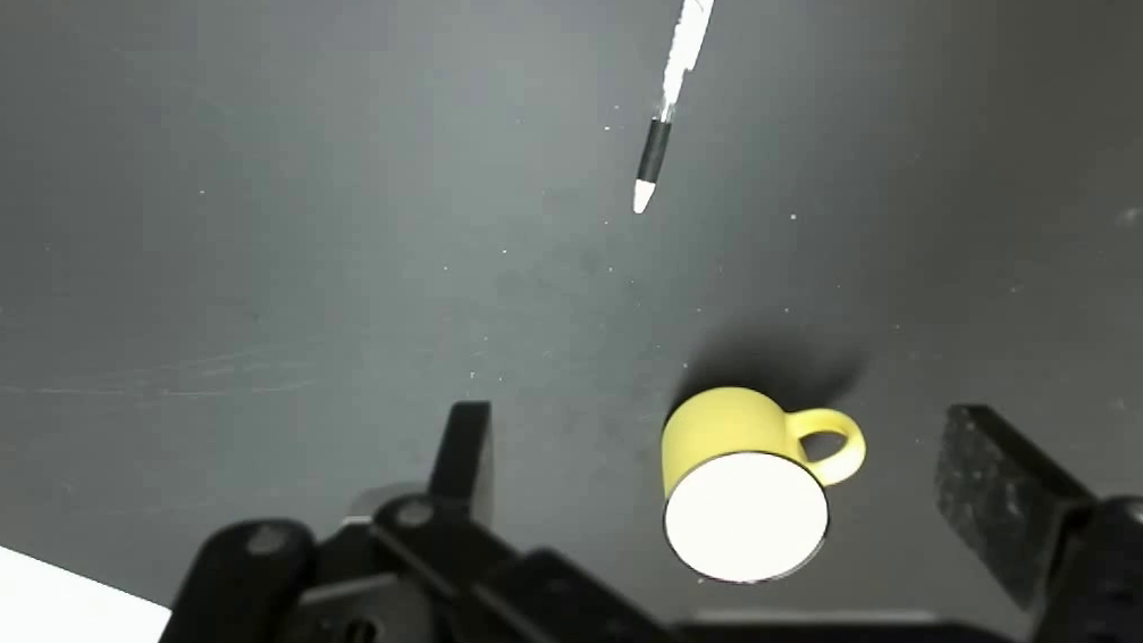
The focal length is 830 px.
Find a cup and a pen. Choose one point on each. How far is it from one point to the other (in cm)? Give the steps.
Cup: pixel (745, 518), depth ≈ 48.3 cm
Pen: pixel (689, 33), depth ≈ 44.5 cm
Difference in the image plane ≈ 27.0 cm
Depth difference = 48.3 - 44.5 = 3.8 cm
Distance = √(difference in the image plane² + depth difference²) = √(27.0² + 3.8²) = 27.3 cm
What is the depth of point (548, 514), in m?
0.595
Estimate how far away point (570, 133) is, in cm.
47.4
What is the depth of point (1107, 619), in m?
0.088
